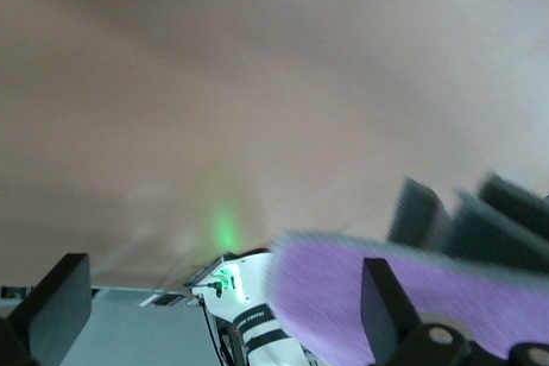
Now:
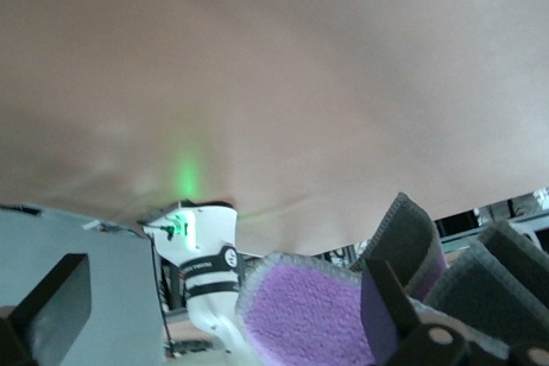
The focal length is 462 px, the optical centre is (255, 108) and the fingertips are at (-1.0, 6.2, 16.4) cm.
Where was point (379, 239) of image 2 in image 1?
[395, 223]
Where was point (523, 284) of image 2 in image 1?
[519, 225]
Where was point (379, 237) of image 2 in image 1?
[395, 221]
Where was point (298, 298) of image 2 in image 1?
[317, 273]
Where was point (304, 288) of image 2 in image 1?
[319, 263]
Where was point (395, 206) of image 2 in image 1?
[403, 190]
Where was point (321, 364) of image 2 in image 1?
[348, 327]
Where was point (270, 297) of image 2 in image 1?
[292, 277]
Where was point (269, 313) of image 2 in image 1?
[294, 292]
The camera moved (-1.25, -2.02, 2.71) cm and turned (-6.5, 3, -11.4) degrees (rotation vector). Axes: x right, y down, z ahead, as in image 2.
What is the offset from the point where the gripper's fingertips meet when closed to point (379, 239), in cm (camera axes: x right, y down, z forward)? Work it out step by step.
Match in image 1: (395, 223)
Lens distortion: small
With the camera's turn undone = (395, 223) rotated by (6.5, -3, 11.4) degrees = (347, 190)
Parallax in y = 190 - 239 = -49 px
Pixels from centre = 190 - 108 = 82 px
Depth = (focal length * move down - pixels from centre * move ahead) / parallax = (462 * (-2.02) - 82 * 2.71) / (-49) = (-933.24 - 222.22) / (-49) = -1155.46 / (-49) = 23.6 cm
Right of the camera = (x - centre x) * depth / focal length = (379 - 255) * 23.6 / 462 = 6.3 cm
Down from the camera = (y - centre y) * depth / focal length = (239 - 108) * 23.6 / 462 = 6.7 cm
Offset = (right, down, depth) - fingertips = (6.3, 6.7, 23.6) - (-1.0, 6.2, 16.4) = (7.3, 0.5, 7.2) cm
Would the fingertips close on that exact spot? no
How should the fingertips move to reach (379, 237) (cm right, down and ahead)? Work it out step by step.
Match in image 1: (395, 221)
Lens distortion: small
With the camera's turn undone = (395, 221) rotated by (6.5, -3, 11.4) degrees = (347, 188)
Parallax in y = 188 - 237 = -49 px
Pixels from centre = 188 - 108 = 80 px
Depth = (focal length * move down - pixels from centre * move ahead) / parallax = (462 * (-2.02) - 80 * 2.71) / (-49) = (-933.24 - 216.8) / (-49) = -1150.04 / (-49) = 23.5 cm
Right of the camera = (x - centre x) * depth / focal length = (379 - 255) * 23.5 / 462 = 6.3 cm
Down from the camera = (y - centre y) * depth / focal length = (237 - 108) * 23.5 / 462 = 6.6 cm
Offset = (right, down, depth) - fingertips = (6.3, 6.6, 23.5) - (-1.0, 6.2, 16.4) = (7.3, 0.4, 7.1) cm
Would the fingertips close on that exact spot? no
